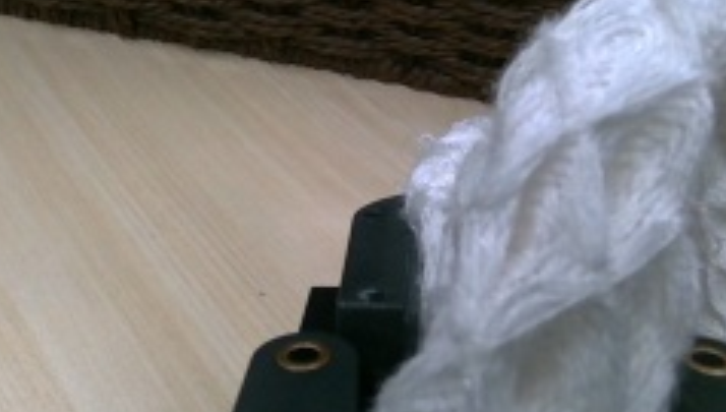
The estimated depth of the surface at (547, 99) from the camera is 6.5 cm.
The surface at (135, 248) lies at roughly 18.8 cm from the camera.
The depth of the surface at (117, 77) is 23.3 cm.
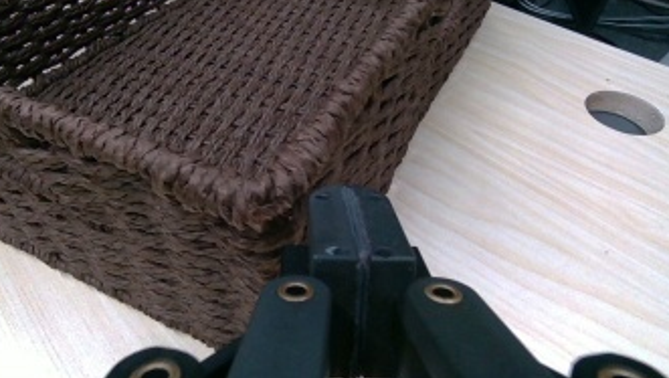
The estimated depth of the surface at (665, 122) from the camera is 31.9 cm.
The surface at (665, 302) lies at roughly 22.2 cm from the camera.
The depth of the surface at (494, 334) is 6.2 cm.
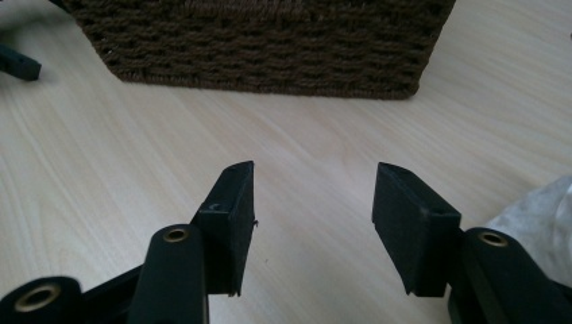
The estimated depth of the surface at (316, 204) from the camera is 19.2 cm.
The surface at (181, 84) lies at roughly 24.8 cm from the camera.
The depth of the surface at (355, 54) is 21.2 cm.
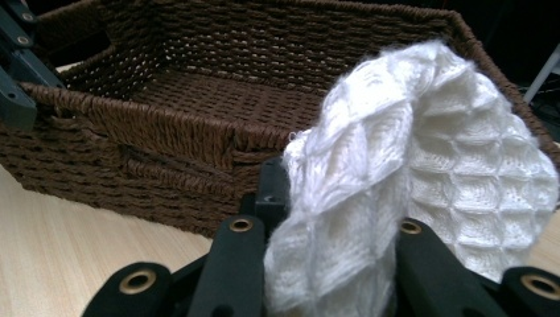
The estimated depth of the surface at (371, 95) from the camera is 6.6 cm.
The surface at (486, 56) lies at roughly 21.1 cm from the camera.
The depth of the surface at (424, 90) is 7.5 cm.
